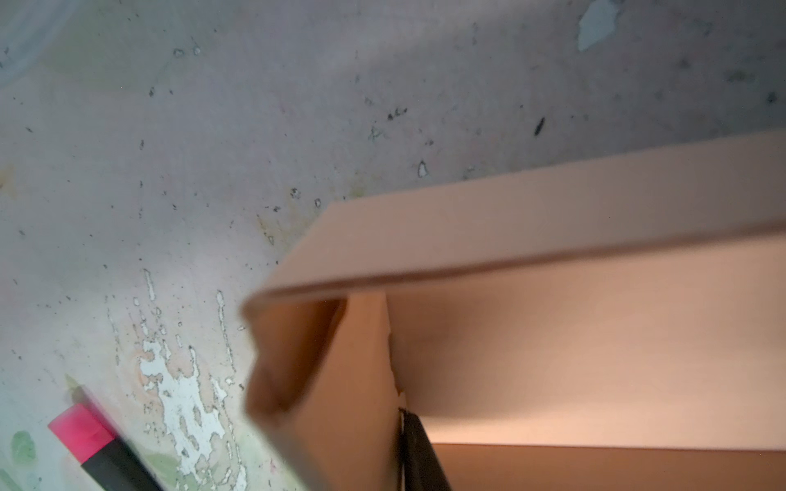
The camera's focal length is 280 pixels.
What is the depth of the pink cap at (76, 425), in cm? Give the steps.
Physical span ~ 3.2 cm
Edges: (64, 411), (98, 450)
Apparent span = sqrt((98 - 64)**2 + (450 - 411)**2) = 52 px
Depth = focal length * physical span / apparent span = 280 * 3.2 / 52 = 17.2 cm
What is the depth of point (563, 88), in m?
0.082
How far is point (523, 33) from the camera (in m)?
0.081
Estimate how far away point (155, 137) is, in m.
0.121
